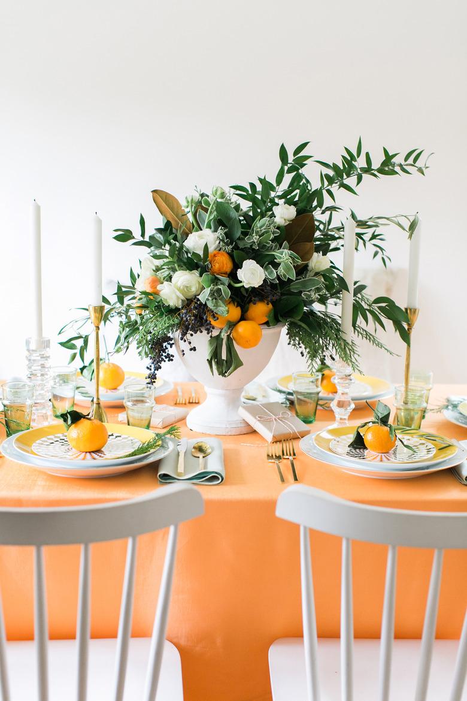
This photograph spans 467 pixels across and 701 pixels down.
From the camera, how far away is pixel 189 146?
123 inches

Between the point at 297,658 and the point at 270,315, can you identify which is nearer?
the point at 297,658

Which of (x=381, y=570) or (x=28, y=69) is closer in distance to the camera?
(x=381, y=570)

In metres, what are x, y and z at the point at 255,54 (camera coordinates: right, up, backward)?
(0.11, 1.48, -3.05)

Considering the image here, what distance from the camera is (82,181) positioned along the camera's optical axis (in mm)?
3145

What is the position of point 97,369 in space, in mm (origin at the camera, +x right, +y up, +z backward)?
(-324, -45, -1457)

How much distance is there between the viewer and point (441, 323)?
319cm

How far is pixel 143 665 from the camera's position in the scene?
1005 mm

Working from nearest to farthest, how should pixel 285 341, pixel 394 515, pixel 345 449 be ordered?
1. pixel 394 515
2. pixel 345 449
3. pixel 285 341

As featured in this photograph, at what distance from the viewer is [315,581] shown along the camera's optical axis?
1070 mm

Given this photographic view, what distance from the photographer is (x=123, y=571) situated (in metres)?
1.05

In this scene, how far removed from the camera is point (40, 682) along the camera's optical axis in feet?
2.42

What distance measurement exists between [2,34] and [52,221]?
940mm

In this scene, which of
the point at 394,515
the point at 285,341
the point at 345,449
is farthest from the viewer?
the point at 285,341

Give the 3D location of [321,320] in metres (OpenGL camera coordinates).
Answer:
(0.21, 0.07, -1.47)

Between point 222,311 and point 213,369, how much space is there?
178mm

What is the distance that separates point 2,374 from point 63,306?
503 mm

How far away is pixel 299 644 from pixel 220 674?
0.51 ft

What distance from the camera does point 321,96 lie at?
3068 mm

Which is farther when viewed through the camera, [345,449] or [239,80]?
[239,80]

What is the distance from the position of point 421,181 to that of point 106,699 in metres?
2.83

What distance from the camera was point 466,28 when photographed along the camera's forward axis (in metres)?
2.99

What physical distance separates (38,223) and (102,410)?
18.7 inches
